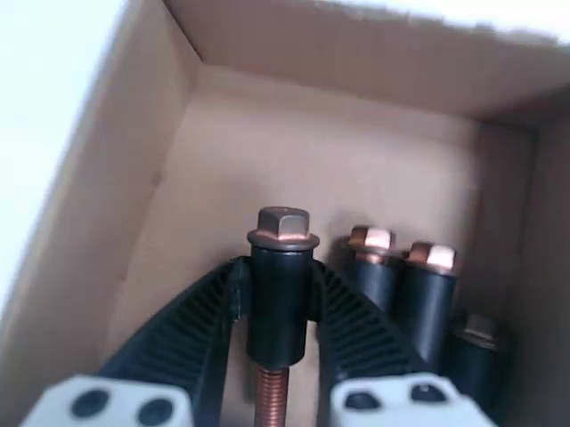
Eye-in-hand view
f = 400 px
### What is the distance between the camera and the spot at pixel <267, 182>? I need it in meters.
Roughly 0.175 metres

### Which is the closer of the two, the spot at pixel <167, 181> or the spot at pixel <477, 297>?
The spot at pixel <477, 297>

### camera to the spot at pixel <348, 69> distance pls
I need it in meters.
Roughly 0.165 metres

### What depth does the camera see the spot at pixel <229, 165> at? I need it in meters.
Roughly 0.178 metres

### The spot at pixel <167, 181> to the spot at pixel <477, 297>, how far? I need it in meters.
Roughly 0.137 metres

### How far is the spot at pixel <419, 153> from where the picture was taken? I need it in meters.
Roughly 0.171 metres

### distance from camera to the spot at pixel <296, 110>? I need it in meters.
Roughly 0.181 metres

